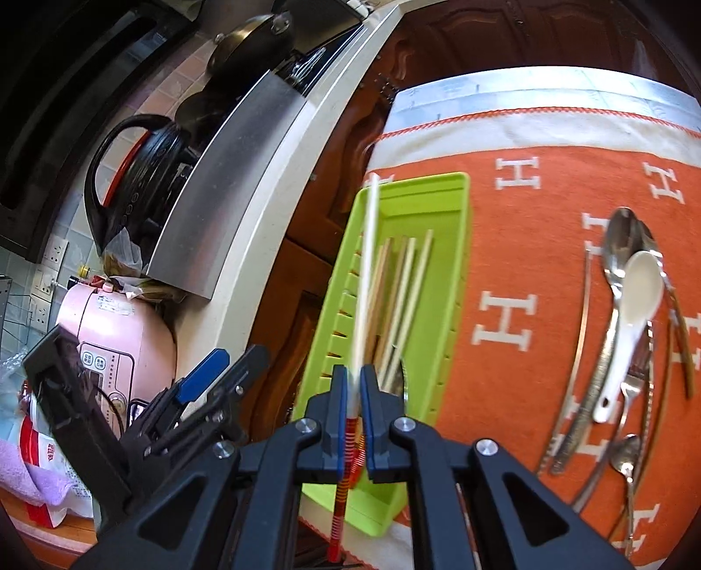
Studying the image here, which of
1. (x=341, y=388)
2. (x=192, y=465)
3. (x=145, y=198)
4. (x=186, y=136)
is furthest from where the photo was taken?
(x=186, y=136)

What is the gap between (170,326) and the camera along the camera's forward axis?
0.403 metres

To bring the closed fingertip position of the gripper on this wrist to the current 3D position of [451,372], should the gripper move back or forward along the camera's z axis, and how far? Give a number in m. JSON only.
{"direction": "forward", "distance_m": 0.070}

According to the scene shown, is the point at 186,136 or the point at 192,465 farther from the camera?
the point at 186,136

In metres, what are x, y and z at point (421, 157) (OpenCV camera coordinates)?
(0.086, -0.178, 0.287)

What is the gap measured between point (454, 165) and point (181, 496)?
0.331 metres

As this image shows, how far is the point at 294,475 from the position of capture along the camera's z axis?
61mm

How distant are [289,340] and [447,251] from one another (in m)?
0.241

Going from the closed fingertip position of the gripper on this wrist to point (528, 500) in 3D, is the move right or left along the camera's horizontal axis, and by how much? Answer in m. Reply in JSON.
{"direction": "right", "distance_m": 0.046}

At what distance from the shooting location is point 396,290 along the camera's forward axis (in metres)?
0.251

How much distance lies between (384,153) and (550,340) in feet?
1.007

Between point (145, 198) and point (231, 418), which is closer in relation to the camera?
point (231, 418)

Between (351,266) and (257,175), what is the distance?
19.6 centimetres

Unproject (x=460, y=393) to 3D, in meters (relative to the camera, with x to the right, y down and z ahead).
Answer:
(0.085, 0.071, 0.189)

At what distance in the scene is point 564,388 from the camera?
139 mm

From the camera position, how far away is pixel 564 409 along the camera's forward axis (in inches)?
5.27

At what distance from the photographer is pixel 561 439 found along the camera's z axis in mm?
128

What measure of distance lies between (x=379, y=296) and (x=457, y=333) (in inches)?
3.35

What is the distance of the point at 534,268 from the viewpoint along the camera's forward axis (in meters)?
0.179

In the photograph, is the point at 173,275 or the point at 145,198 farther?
the point at 145,198

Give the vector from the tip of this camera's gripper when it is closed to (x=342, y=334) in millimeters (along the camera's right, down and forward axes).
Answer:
(-9, -5, 128)

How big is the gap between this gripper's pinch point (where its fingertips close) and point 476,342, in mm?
118

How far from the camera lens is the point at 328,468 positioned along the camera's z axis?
0.068m

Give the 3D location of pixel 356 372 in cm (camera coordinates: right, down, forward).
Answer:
(0.2, 3.2, 11.9)

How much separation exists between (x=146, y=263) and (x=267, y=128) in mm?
267

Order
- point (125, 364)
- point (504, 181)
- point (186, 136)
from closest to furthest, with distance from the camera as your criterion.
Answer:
point (504, 181) → point (125, 364) → point (186, 136)

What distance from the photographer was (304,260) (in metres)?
0.357
